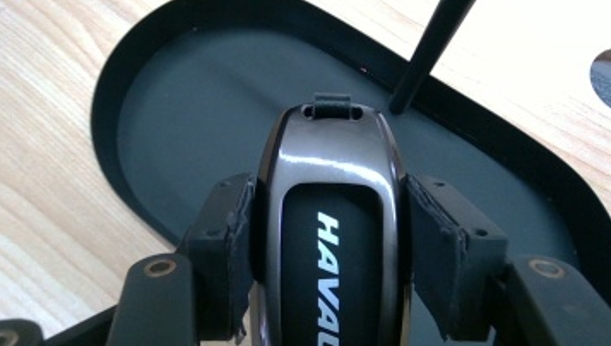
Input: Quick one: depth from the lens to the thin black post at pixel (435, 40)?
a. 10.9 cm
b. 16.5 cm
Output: b. 16.5 cm
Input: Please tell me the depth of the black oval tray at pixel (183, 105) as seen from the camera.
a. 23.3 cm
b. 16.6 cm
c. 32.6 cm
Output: a. 23.3 cm
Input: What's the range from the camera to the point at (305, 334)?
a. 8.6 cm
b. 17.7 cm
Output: a. 8.6 cm
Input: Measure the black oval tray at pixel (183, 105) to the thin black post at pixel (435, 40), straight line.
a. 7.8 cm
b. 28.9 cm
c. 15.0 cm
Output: c. 15.0 cm
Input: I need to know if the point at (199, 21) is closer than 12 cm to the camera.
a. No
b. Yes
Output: a. No
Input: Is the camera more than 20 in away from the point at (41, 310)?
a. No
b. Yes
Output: a. No
